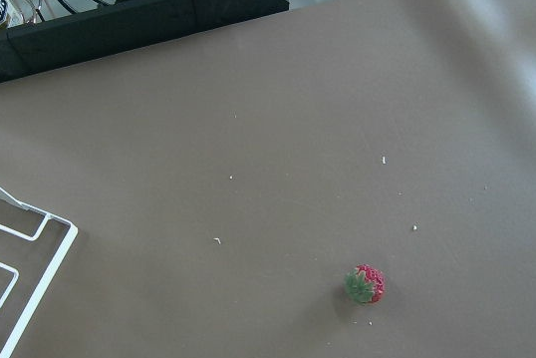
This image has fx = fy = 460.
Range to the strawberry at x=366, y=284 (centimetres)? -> The strawberry at x=366, y=284 sits about 37.1 centimetres away.
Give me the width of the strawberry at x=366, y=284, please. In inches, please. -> I'd say 1.2 inches.
